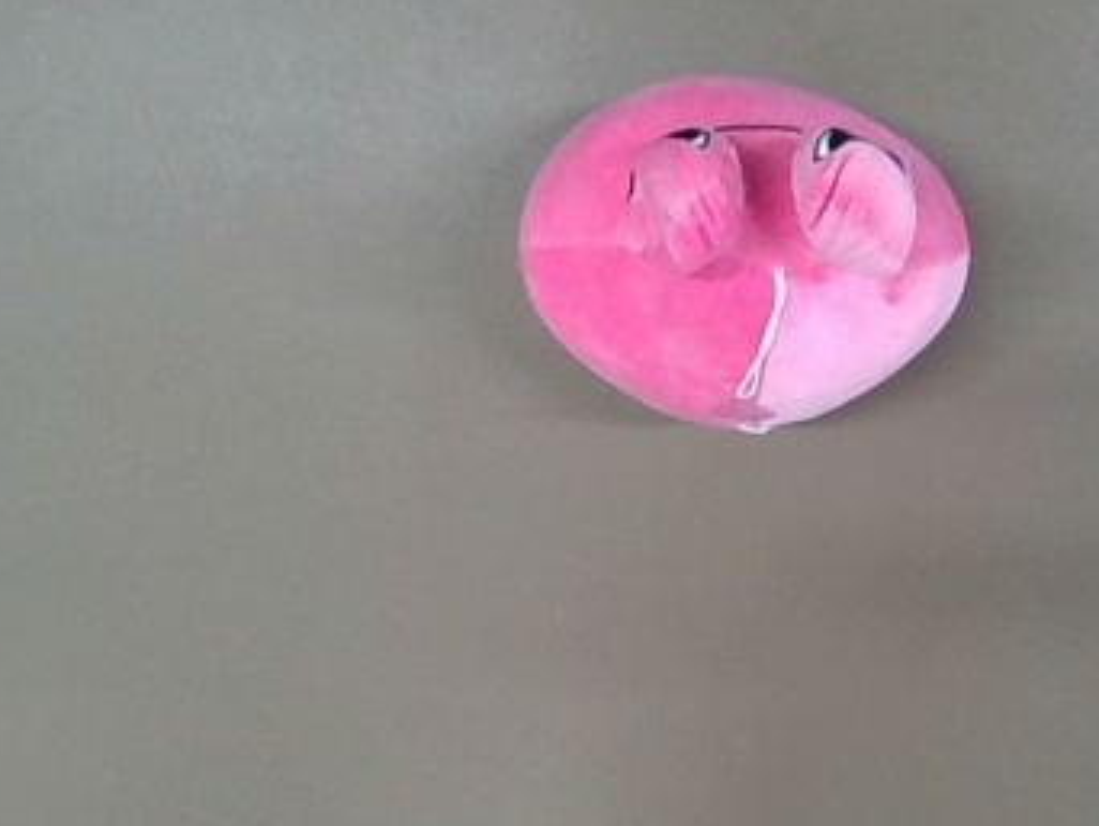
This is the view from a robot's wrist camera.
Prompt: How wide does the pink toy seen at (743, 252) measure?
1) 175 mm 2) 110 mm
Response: 1

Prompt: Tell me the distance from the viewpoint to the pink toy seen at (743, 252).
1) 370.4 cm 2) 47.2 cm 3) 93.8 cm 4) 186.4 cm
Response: 2

